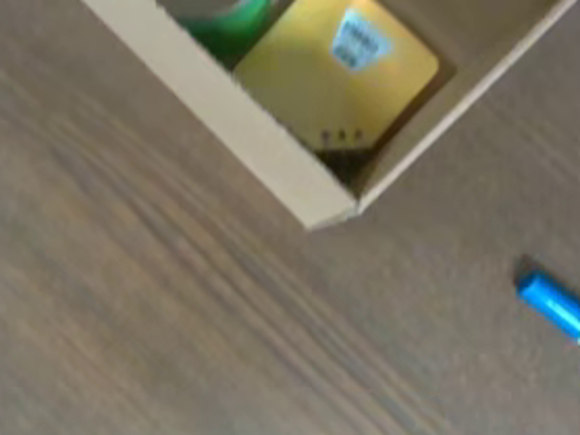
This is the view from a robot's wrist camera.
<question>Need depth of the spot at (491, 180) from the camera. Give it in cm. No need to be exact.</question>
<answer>38 centimeters</answer>
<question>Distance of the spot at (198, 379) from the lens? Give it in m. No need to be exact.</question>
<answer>0.35 meters</answer>
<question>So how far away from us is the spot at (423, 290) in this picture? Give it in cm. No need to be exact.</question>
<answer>37 centimeters</answer>
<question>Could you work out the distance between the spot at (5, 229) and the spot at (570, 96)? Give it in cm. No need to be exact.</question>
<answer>31 centimeters</answer>
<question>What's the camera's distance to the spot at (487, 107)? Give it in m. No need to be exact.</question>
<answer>0.39 meters</answer>
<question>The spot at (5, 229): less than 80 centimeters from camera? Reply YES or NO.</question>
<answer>YES</answer>
